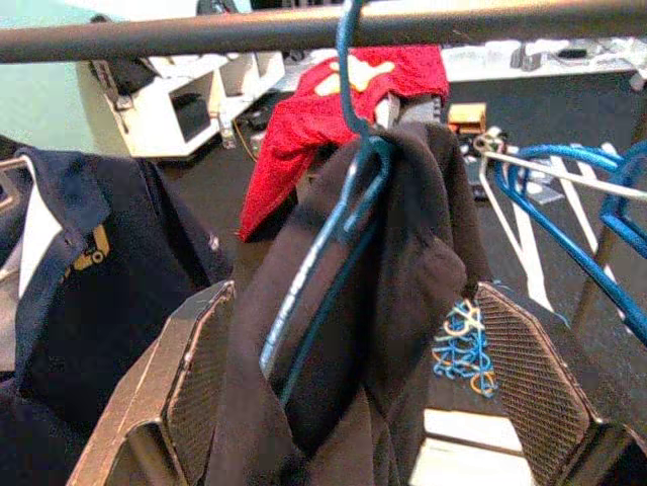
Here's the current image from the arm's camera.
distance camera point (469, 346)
About 110.2 centimeters.
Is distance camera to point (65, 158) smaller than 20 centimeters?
No.
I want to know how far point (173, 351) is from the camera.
About 8.1 centimeters.
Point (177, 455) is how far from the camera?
About 7.3 centimeters.
